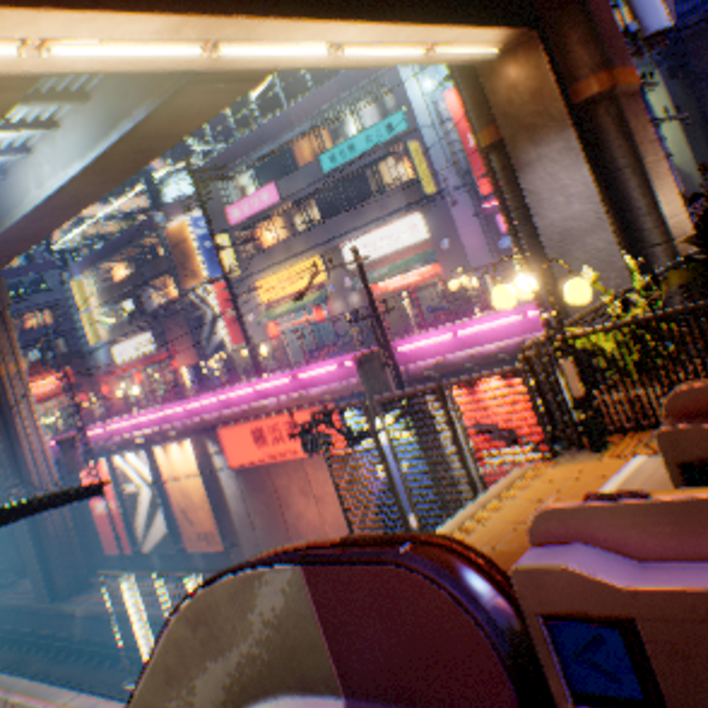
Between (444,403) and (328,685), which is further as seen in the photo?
(444,403)

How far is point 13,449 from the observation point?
37685 millimetres

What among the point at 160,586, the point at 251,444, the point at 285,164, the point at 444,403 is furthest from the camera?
the point at 285,164

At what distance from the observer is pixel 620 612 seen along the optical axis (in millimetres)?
3393

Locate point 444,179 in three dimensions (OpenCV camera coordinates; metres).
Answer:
(3.93, -7.79, 33.10)

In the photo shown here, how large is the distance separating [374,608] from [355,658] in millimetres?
439

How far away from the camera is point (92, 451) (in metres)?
34.4

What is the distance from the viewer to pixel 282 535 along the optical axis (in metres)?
29.2

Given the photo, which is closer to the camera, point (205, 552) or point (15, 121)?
point (15, 121)

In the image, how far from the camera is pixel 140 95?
1608cm

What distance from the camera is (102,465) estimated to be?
117 ft

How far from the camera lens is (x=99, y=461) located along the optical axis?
35755 mm

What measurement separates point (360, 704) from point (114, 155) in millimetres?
16118

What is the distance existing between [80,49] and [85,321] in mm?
55764

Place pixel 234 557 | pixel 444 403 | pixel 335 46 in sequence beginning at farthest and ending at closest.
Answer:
pixel 234 557 > pixel 335 46 > pixel 444 403

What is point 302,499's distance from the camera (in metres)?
27.8

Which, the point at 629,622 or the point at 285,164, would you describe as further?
the point at 285,164

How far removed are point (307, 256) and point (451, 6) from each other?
90.8 feet

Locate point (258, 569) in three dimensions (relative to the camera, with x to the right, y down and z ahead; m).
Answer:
(-0.63, 1.34, 5.27)

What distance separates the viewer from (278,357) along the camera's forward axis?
143 feet

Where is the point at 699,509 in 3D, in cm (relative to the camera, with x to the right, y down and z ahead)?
(136, 58, 324)

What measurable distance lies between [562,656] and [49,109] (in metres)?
18.1

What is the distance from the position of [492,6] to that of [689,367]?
8115 millimetres
